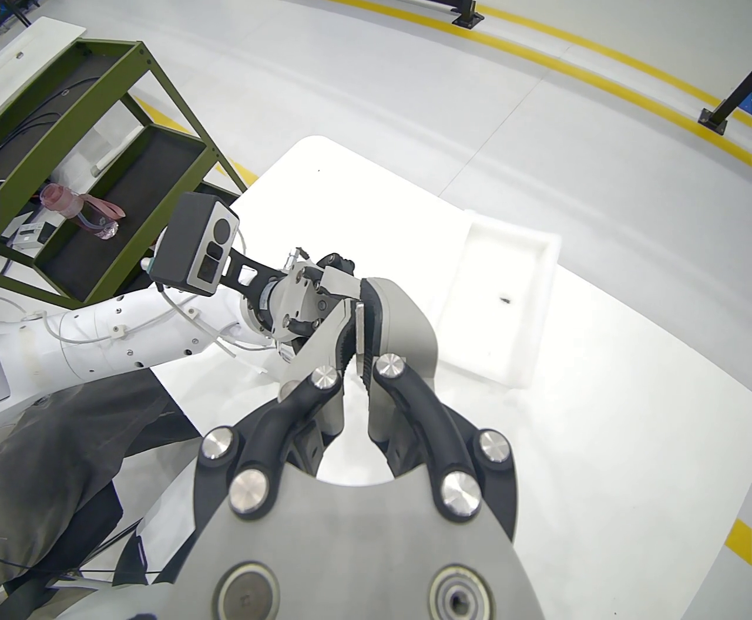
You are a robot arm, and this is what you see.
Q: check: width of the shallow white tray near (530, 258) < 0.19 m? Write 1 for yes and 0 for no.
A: 1
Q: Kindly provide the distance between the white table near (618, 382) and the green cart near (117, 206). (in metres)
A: 1.346 m
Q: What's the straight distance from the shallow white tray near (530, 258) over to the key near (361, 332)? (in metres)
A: 0.450 m
